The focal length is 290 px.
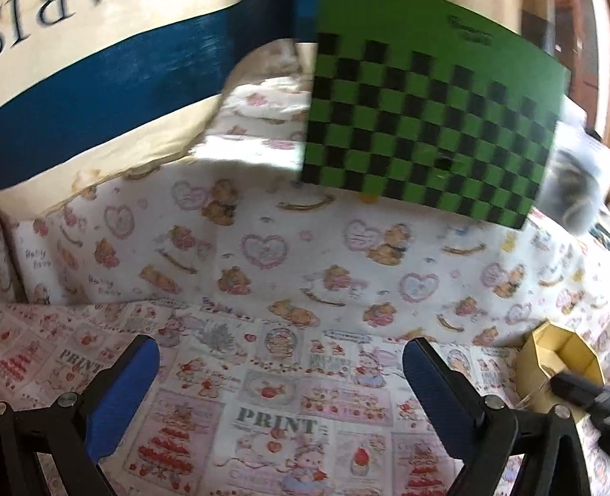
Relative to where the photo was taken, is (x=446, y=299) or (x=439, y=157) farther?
(x=446, y=299)

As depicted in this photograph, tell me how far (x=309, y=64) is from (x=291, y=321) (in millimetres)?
209

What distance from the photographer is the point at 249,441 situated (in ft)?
0.505

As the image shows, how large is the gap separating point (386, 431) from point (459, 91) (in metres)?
0.226

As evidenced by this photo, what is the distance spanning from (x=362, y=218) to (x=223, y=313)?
153 mm

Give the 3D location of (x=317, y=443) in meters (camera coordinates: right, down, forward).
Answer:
(0.011, 0.129, 0.160)

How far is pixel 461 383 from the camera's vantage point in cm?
7.5

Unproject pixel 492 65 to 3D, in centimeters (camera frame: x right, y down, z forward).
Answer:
(11.4, -10.7, 11.9)

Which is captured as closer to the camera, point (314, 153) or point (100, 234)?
point (314, 153)

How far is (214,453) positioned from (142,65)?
10.00 inches

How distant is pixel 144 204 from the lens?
0.679ft

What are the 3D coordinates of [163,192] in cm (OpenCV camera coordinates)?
(-10.8, -4.4, 20.2)

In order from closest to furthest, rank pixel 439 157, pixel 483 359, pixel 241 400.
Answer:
pixel 439 157, pixel 241 400, pixel 483 359

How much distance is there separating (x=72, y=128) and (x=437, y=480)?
346 mm

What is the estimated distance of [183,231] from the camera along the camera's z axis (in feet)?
0.727

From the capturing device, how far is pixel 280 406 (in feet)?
0.599

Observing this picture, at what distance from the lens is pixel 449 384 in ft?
0.248

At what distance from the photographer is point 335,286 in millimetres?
236

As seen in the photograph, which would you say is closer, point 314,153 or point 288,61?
point 288,61

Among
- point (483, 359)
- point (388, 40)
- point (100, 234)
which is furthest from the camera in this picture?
point (483, 359)

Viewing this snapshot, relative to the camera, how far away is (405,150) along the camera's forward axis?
156mm

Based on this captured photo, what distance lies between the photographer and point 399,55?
0.126 meters

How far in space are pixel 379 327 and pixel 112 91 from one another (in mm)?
288
